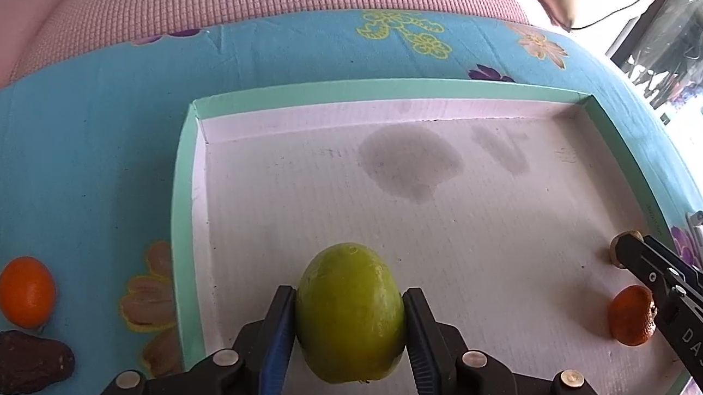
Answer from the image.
[request] Would you mind estimating how wide the large green fruit at (350, 341) is? In millimeters, please.
[reply] approximately 36 millimeters
